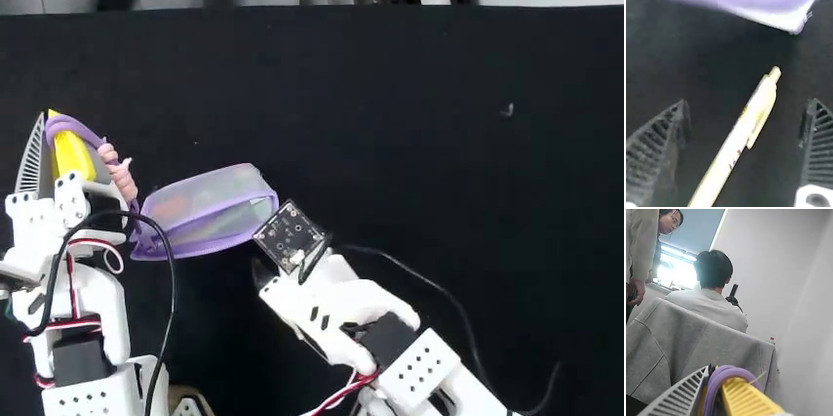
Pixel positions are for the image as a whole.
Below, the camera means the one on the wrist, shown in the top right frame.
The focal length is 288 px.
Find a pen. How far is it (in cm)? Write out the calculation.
Position in the image: (751, 115)
Edge pixels: (722, 144), (740, 154)
Span in pixels = √((740 - 722)² + (154 - 144)²) = 21 px
Real span ≈ 1.4 cm
Depth = focal length × real span / span in pixels = 288 × 1.4 / 21 = 19.2 cm
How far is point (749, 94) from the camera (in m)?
0.216
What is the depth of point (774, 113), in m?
0.211
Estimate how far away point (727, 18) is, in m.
0.243
